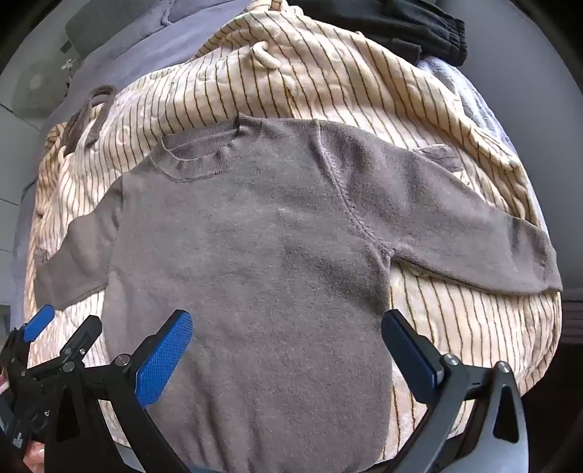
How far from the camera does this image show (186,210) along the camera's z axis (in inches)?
10.76

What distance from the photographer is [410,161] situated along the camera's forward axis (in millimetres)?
232

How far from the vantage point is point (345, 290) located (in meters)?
0.224

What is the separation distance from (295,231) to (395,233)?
0.114 m

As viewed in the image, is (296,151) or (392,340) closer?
(392,340)

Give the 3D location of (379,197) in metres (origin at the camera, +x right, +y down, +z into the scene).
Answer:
(0.105, -0.058, 0.237)

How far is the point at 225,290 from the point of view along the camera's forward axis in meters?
0.245

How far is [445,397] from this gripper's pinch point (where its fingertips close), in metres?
0.098

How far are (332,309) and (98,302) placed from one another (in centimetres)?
38.4

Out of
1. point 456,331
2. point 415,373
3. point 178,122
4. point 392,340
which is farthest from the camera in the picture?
point 178,122

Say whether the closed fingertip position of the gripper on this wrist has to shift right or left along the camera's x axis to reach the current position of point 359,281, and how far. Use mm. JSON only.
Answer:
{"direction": "right", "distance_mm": 72}

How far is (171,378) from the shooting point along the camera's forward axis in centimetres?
22.2

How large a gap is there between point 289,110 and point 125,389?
32.4 centimetres

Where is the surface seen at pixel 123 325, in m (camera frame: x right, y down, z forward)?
(-0.243, 0.115, 0.254)

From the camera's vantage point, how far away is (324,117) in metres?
0.269

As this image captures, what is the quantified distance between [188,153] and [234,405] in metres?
0.334

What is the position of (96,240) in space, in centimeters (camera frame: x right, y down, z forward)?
(-33.9, -1.4, 29.1)

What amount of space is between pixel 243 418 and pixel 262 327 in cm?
11.3

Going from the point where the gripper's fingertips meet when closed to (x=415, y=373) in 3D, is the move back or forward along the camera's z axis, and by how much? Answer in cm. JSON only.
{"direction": "back", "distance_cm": 6.4}

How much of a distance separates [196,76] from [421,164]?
349mm

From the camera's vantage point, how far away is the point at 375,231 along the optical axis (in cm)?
23.7

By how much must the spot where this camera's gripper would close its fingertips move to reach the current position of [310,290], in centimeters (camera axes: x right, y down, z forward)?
(2.4, 0.8, 10.3)

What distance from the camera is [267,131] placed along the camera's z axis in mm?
268

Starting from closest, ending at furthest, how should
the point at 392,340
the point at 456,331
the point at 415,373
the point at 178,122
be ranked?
the point at 415,373 < the point at 392,340 < the point at 456,331 < the point at 178,122

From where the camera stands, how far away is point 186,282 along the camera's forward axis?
0.254 m

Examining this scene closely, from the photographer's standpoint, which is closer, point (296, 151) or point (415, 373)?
point (415, 373)
